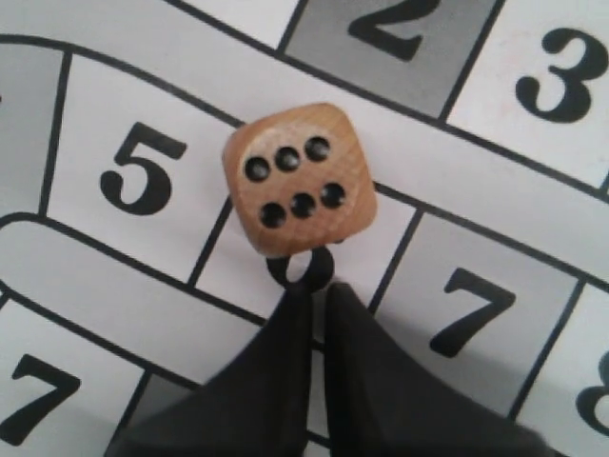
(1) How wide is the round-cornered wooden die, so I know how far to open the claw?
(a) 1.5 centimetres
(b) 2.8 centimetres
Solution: b
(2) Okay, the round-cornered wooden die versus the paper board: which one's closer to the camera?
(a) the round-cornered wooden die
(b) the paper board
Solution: a
